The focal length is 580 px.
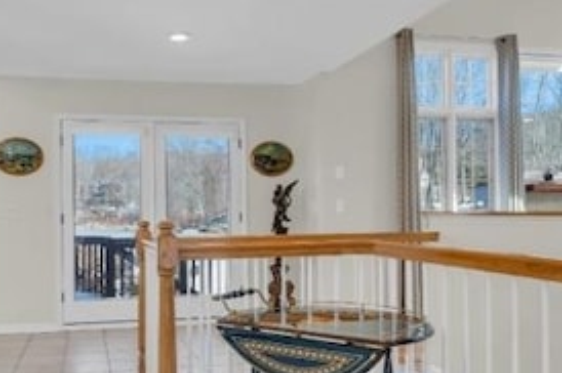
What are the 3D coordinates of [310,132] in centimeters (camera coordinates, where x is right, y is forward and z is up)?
(26, 603, 53)

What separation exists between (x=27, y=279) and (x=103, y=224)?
0.87m

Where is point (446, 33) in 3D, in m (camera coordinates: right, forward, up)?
(1.65, 6.42, 1.56)

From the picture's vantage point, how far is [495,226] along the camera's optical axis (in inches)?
144

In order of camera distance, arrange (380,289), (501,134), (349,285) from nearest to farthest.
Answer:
1. (380,289)
2. (349,285)
3. (501,134)

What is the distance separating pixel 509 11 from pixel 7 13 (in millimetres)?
5177

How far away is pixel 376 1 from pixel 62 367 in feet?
10.7

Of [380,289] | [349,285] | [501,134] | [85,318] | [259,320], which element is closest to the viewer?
[259,320]

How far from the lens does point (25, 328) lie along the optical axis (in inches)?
200

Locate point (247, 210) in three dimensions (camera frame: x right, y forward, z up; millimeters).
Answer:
(-368, 5800, -247)

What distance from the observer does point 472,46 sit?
656 cm

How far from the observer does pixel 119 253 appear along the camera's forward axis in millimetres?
5459

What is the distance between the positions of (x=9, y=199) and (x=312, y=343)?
4157 millimetres

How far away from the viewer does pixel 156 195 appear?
18.1 feet

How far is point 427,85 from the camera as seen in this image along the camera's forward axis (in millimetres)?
6474

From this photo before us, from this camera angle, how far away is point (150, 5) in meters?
3.59

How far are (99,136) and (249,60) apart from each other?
1.62 meters

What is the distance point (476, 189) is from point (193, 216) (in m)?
3.07

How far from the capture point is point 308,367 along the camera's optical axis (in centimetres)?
193

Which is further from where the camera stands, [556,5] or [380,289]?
[556,5]

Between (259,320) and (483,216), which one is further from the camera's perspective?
(483,216)

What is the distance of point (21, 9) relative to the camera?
3.49 m

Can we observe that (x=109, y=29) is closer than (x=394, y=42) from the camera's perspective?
Yes
